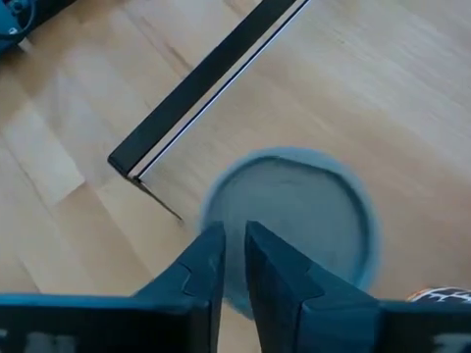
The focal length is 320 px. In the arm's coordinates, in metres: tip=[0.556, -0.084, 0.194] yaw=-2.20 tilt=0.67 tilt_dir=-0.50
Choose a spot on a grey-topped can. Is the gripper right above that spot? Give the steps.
Grey-topped can: at (299, 216)
Spot straight below the gripper: (238, 265)
Gap right in the picture ≈ 0.025 m
Gap up in the picture ≈ 0.007 m
Picture right, in the arm's axes = (cos(yaw), sin(yaw)) = (cos(-2.20), sin(-2.20)) = (-0.589, -0.808)
Picture up, in the arm's axes = (-sin(yaw), cos(yaw)) = (0.808, -0.589)
Move = gap right · picture right + gap up · picture up = 0.025 · (-0.589, -0.808) + 0.007 · (0.808, -0.589) = (-0.009, -0.024) m
Goal = tip + move = (0.556, -0.084) + (-0.009, -0.024) = (0.547, -0.108) m
Distance to move = √((-0.009)² + (-0.024)²) = 0.026 m
Lined up (within 0.02 m)? 0.026 ≥ 0.02, so no
